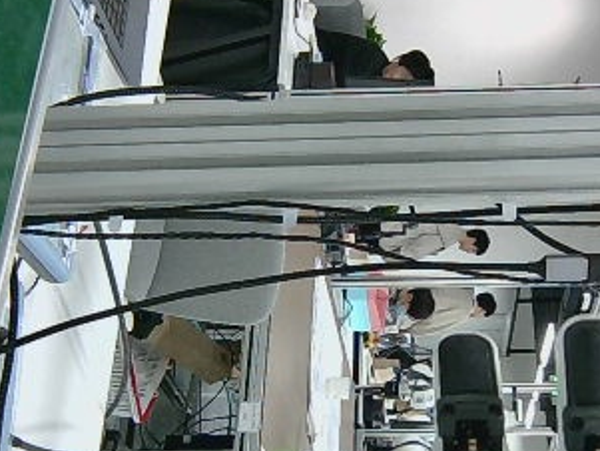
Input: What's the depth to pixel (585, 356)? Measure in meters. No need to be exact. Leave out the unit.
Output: 0.24
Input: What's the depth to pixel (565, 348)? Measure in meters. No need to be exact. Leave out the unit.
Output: 0.24
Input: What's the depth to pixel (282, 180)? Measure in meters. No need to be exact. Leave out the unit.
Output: 0.54
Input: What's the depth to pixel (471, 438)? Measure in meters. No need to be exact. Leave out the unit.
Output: 0.24
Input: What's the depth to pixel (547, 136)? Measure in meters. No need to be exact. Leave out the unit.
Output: 0.52
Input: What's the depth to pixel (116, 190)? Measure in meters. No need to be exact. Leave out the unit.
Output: 0.56
